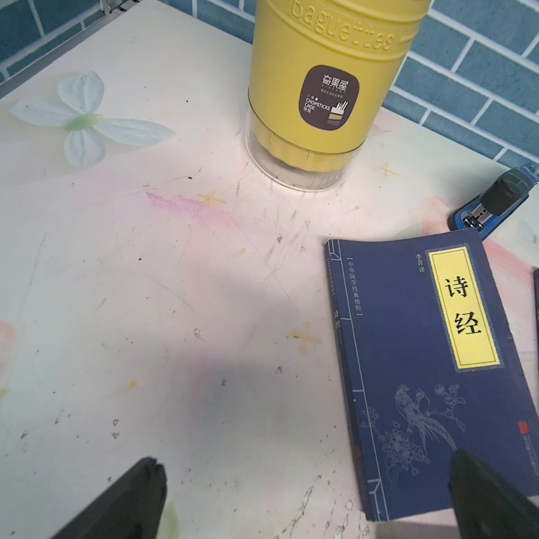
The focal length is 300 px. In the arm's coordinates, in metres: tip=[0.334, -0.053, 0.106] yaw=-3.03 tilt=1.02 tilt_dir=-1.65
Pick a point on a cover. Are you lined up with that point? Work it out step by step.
Cover: pixel (437, 390)
Where the gripper would land if lowered vertically: (257, 466)
Offset right in the image ≈ 0.122 m
Offset up in the image ≈ 0.044 m
Image right, in the arm's axes = (cos(yaw), sin(yaw)) = (cos(-3.03), sin(-3.03)) = (-0.994, -0.111)
Image up, in the arm's axes = (-sin(yaw), cos(yaw)) = (0.111, -0.994)
Move = offset right * image right + offset up * image up = 0.122 * (-0.994, -0.111) + 0.044 * (0.111, -0.994) = (-0.116, -0.057) m
Target = tip + move = (0.334, -0.053) + (-0.116, -0.057) = (0.218, -0.110) m
Distance to move = sqrt((-0.116)^2 + (-0.057)^2) = 0.129 m
Lined up (within 0.02 m)? 0.129 >= 0.02, so no
